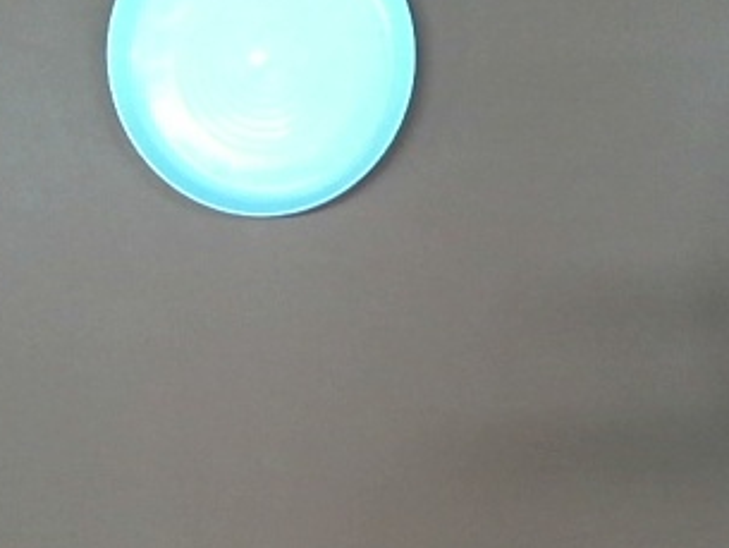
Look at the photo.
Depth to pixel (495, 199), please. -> Approximately 58.7 centimeters.
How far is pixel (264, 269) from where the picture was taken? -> Somewhere near 59.6 centimeters.
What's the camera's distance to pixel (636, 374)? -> Pixel (636, 374) sits about 59.1 centimeters away.
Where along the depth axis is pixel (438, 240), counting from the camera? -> 59.0 centimeters or so.
